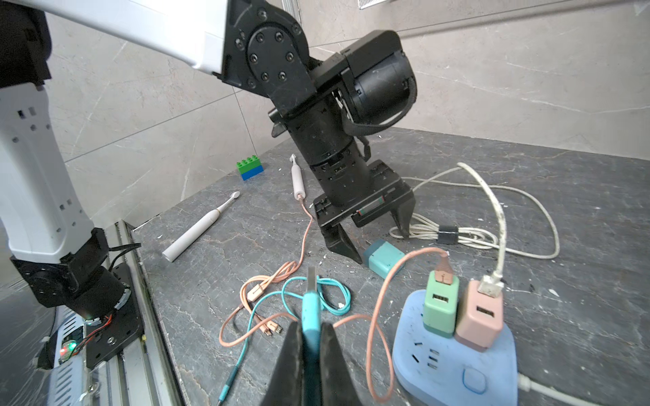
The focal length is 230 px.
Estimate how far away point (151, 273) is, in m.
0.43
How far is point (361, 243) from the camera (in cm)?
37.7
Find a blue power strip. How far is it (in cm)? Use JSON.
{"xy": [457, 359], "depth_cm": 20.9}
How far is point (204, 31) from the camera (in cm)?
16.8
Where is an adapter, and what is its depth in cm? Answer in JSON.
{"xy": [385, 258], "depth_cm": 31.3}
